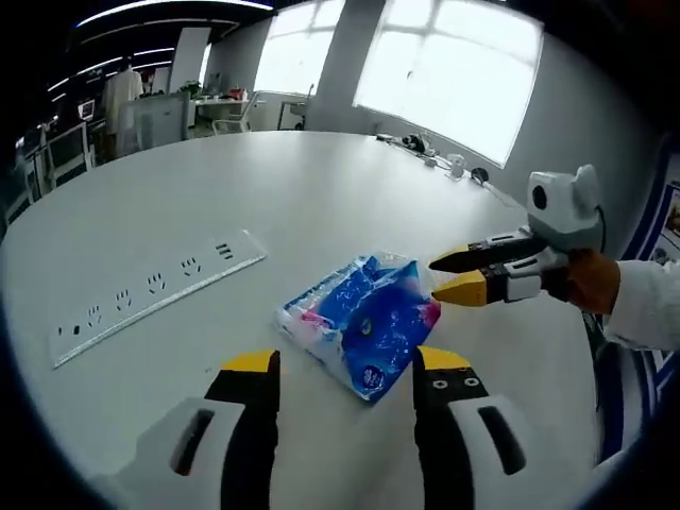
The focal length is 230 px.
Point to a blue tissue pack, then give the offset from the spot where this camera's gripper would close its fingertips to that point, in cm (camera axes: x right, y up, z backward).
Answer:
(361, 321), offset (1.4, -0.3, -4.4)

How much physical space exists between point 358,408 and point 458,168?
1.143m

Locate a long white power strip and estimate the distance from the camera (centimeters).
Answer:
(159, 289), 15.3 centimeters

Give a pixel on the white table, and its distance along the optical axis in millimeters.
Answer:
(319, 191), 382 millimeters

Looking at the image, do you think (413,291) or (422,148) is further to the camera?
(422,148)

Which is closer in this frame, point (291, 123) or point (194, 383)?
point (194, 383)

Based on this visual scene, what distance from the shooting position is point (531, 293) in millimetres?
130

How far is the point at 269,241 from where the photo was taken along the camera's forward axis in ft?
0.811

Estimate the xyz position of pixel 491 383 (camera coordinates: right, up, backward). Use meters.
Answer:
(0.146, -0.131, -0.161)

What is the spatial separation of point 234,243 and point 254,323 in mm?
106

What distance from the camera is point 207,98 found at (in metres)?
2.081

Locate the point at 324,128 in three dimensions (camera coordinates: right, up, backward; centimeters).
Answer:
(-27.3, 155.7, -248.4)

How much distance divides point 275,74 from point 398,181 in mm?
3678

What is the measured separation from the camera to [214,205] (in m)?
0.274

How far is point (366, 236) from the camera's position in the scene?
307mm

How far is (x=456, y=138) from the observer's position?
1709 mm

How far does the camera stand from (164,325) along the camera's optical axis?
5.15 inches

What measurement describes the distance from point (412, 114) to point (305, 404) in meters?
2.387

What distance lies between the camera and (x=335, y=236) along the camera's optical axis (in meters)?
0.289
